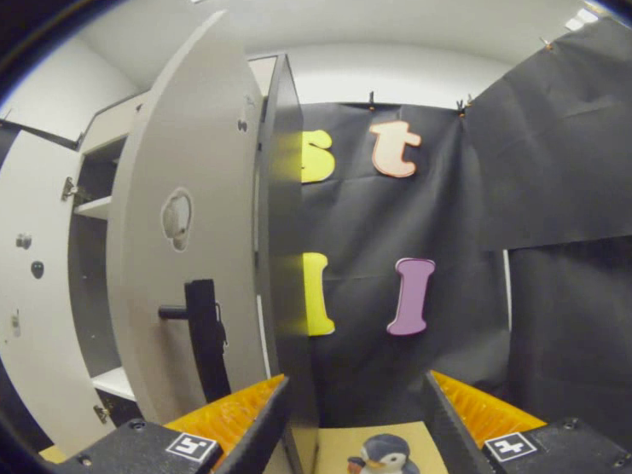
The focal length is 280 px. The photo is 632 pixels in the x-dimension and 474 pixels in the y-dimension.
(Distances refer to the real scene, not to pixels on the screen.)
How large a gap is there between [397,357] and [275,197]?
0.715m

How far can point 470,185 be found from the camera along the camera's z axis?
846 mm

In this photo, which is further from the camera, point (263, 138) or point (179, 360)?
point (263, 138)

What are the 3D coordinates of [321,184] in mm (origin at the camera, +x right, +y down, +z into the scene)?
(14, -209, 941)

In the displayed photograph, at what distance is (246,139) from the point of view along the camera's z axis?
0.342 m

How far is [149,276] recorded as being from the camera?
15.6 cm

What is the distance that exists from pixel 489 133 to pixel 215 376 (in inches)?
39.85

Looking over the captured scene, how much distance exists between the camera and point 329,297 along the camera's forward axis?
2.765 ft

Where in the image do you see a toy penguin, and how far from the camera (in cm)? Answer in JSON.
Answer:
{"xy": [385, 466], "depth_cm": 31.7}

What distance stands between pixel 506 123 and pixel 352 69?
31.15 inches

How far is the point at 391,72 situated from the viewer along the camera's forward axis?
3.454ft

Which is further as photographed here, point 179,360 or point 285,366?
point 285,366

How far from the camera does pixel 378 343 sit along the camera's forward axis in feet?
2.624

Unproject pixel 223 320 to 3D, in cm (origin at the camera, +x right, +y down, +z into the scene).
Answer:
(-9.5, 9.2, 25.3)

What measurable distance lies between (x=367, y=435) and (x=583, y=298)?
799 millimetres

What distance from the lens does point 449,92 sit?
3.204 ft

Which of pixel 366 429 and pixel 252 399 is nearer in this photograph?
pixel 252 399

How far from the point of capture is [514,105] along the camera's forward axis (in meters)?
0.585
